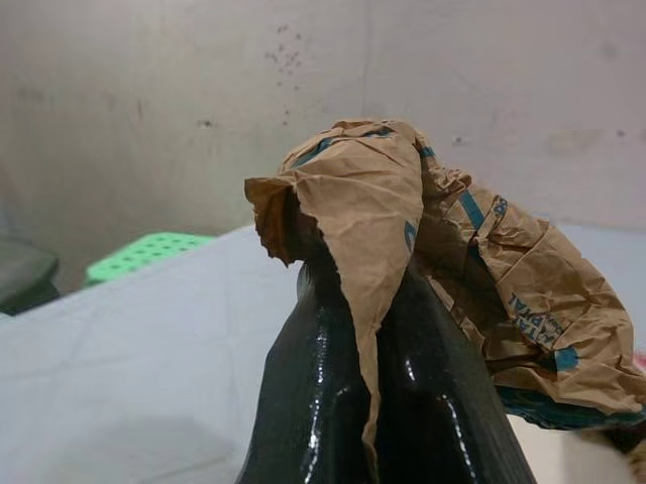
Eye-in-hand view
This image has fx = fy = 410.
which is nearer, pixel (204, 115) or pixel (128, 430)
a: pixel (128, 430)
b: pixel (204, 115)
a
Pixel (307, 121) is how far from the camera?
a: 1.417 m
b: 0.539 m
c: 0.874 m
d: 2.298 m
c
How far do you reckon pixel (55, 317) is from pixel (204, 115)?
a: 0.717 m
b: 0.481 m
a
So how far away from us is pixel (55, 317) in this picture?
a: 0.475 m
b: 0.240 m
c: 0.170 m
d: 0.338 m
d
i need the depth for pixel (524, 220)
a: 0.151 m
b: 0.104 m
b
